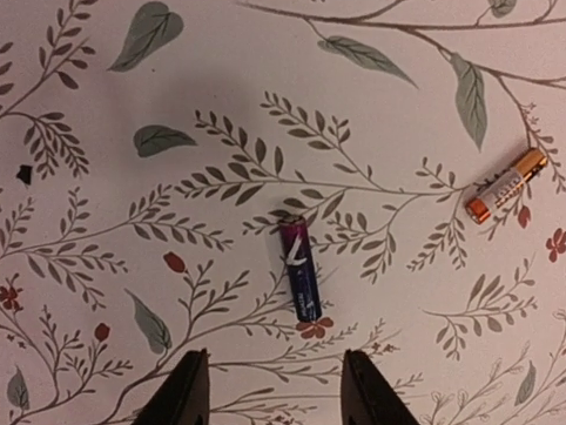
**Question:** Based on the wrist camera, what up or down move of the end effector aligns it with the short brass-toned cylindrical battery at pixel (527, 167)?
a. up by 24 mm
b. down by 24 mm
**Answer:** a

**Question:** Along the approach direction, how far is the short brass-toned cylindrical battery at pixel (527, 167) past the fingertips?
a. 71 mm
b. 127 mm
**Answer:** a

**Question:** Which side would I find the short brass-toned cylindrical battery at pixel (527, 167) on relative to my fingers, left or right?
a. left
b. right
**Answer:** b

